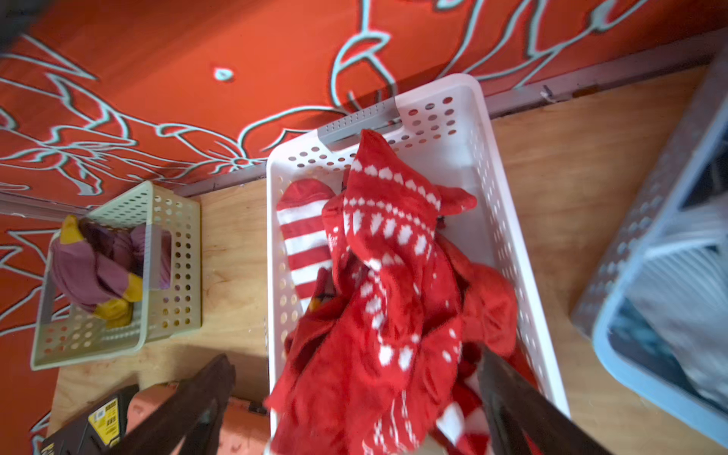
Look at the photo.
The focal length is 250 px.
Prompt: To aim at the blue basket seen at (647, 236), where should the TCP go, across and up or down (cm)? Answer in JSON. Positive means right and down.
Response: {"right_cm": 15.9, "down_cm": -1.9}

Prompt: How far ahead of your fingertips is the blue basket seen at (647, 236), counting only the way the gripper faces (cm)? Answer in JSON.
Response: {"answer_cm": 6.0}

